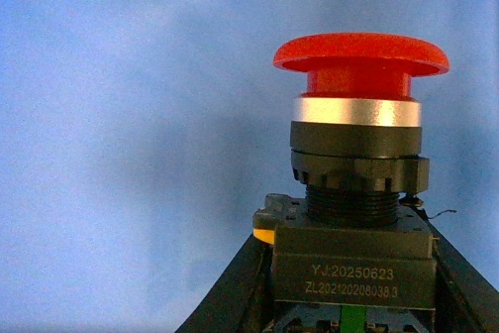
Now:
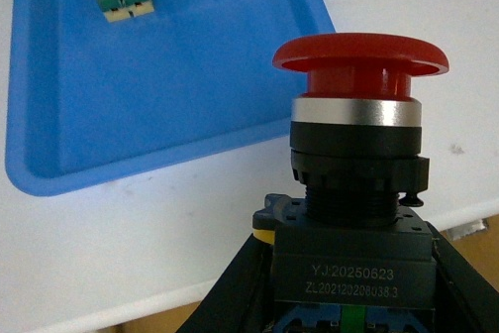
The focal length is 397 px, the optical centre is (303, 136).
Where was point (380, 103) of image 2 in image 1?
moved
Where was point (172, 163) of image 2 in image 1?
out of view
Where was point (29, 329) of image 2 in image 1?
out of view
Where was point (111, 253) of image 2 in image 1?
out of view
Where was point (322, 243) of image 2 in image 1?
moved
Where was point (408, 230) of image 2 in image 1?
on the gripper
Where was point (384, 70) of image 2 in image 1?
moved
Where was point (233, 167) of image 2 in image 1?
out of view
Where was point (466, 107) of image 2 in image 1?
out of view
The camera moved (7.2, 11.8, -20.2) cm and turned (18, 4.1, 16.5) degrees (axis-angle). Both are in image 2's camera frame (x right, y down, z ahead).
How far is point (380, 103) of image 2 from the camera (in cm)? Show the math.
Match in image 1: it moved, so can't triangulate
Estimated depth: about 7.6 cm
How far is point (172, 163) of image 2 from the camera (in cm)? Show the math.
Match in image 1: out of view, so can't triangulate
Estimated depth: about 28.6 cm
